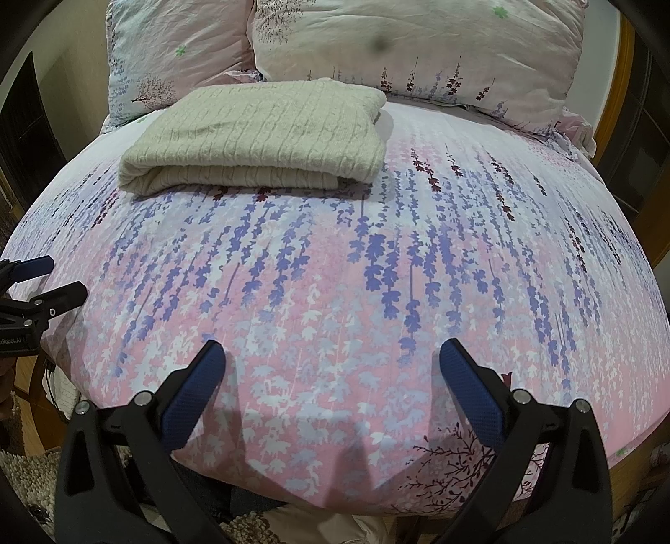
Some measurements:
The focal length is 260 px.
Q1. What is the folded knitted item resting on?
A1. A bed

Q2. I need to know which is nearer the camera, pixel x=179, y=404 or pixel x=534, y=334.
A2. pixel x=179, y=404

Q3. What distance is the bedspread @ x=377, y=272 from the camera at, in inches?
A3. 5.7

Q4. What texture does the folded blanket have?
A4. It has a ribbed, cable-knit texture.

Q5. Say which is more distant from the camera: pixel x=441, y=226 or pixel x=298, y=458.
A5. pixel x=441, y=226

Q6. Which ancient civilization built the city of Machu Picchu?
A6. The Inca civilization built Machu Picchu.

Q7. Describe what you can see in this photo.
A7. A folded, pale knitted blanket lies near two pillows on a bed with a pink and purple patterned cover. The black jaws of a gripper with dark blue-grey pads reach in from the bottom, and part of another gripper shows at the left edge.

